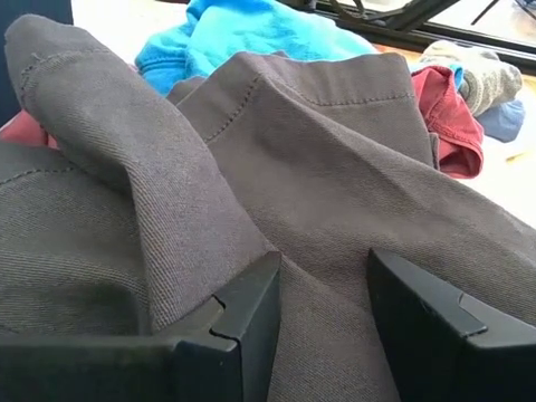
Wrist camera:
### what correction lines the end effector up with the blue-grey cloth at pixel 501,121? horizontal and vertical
6.6 inches to the right, then 0.7 inches up

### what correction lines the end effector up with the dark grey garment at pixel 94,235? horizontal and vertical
2.6 inches to the left, then 0.5 inches up

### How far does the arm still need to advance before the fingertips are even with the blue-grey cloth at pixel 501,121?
around 8.4 inches

